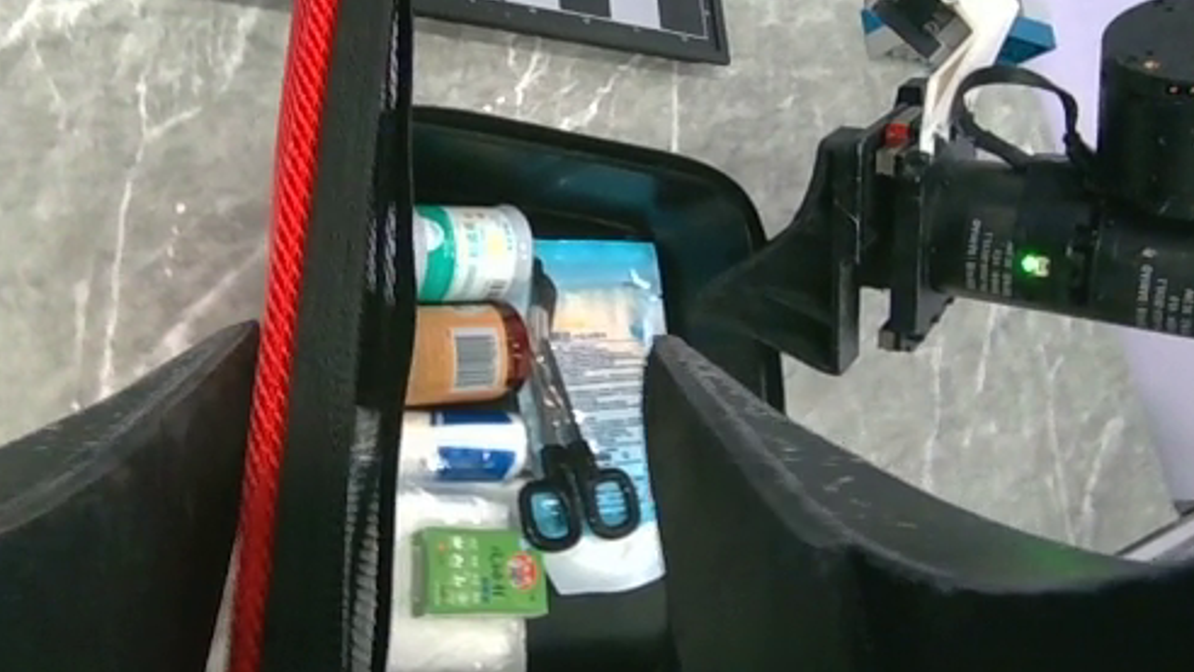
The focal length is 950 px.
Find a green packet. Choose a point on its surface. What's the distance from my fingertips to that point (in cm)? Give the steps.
Where the fingertips would meet: at (451, 349), depth ≈ 14.9 cm
Green packet: at (474, 571), depth ≈ 40.4 cm
Ahead = object depth - fingertip depth = 40.4 - 14.9 = 25.5 cm
Right of the fingertips ≈ 0.0 cm
Down from the fingertips ≈ 12.5 cm
Distance = sqrt(ahead^2 + right^2 + down^2) = sqrt(25.5^2 + 0.0^2 + 12.5^2) = 28.4 cm
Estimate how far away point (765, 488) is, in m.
0.086
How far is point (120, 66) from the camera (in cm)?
42.6
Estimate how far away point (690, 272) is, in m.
0.499
